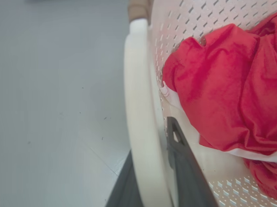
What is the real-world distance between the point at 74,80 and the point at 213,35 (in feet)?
0.65

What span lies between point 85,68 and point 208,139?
0.644 feet

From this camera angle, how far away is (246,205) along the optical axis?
5.91 inches

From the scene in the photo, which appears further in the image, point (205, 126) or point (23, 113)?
point (23, 113)

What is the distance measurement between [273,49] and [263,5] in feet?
0.16

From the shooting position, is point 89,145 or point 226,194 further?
point 89,145

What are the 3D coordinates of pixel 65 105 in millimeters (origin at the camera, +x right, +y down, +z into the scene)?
(-104, 3, 246)

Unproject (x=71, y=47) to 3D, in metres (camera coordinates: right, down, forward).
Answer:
(-0.095, -0.080, 0.238)

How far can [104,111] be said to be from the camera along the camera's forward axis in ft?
0.79

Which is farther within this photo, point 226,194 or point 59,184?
point 59,184

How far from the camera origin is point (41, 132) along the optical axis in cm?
24.8

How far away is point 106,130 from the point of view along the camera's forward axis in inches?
9.50

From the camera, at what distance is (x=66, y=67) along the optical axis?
0.24m

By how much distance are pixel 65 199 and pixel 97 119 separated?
0.13 metres

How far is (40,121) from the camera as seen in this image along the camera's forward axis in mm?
247

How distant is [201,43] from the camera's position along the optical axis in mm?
182

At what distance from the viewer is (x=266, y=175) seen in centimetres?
14.1

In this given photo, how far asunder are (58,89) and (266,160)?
0.27 metres

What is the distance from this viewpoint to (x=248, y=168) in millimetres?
180

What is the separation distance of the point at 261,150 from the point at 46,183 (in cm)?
29.2

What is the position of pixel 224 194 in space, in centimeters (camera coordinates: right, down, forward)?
(9.7, 10.5, 17.0)
